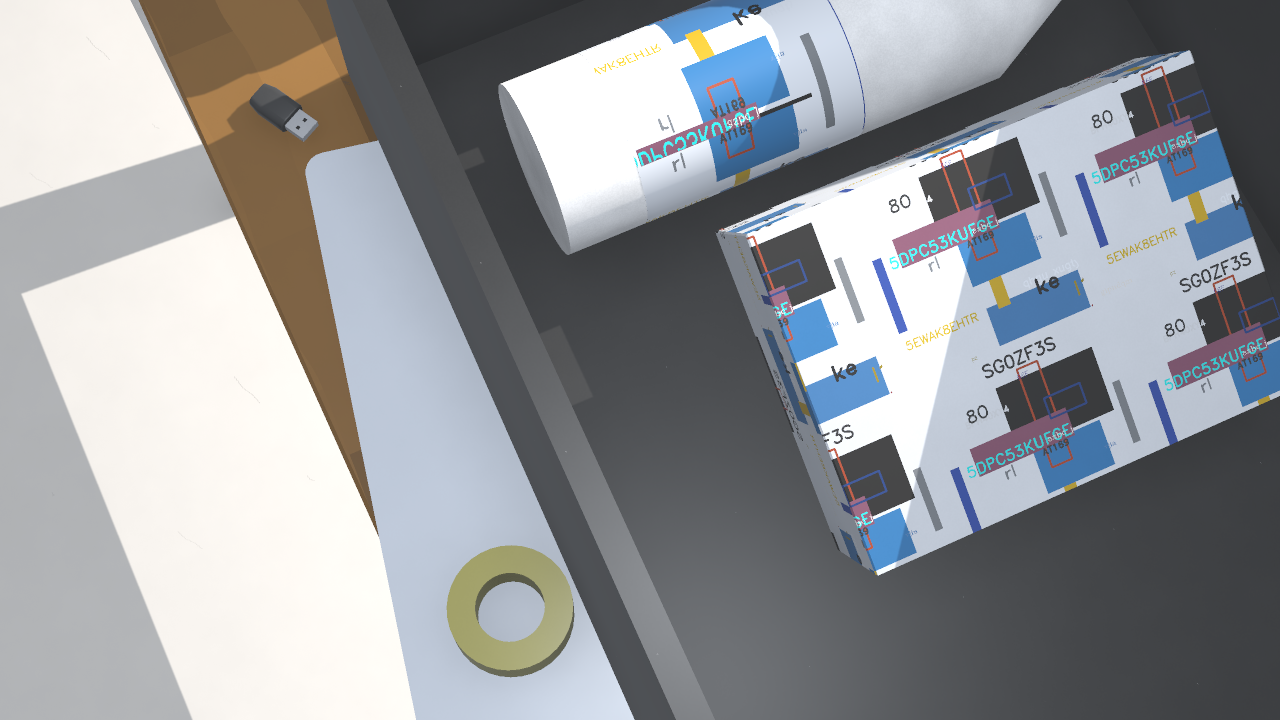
- Which lies at the greater depth: the plug @ x=282, y=112 or the spot at x=903, y=420? Reply in plain English.
- The plug @ x=282, y=112 lies farther out.
- Judging by depth only, is the spot at x=72, y=398 nearer to the viewer than the spot at x=876, y=614?
- no
- Kindly provide the distance between the box @ x=1011, y=309 and the plug @ x=282, y=112. Reply in plain English.
- My estimate is 38.1 cm.
